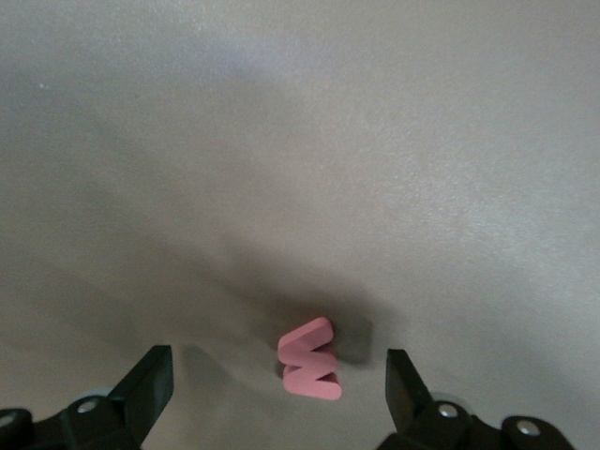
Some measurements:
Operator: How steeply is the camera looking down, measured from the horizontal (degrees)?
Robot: Around 78 deg.
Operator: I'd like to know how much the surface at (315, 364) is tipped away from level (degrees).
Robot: Around 1 deg.
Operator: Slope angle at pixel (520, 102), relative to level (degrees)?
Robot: Around 0 deg.
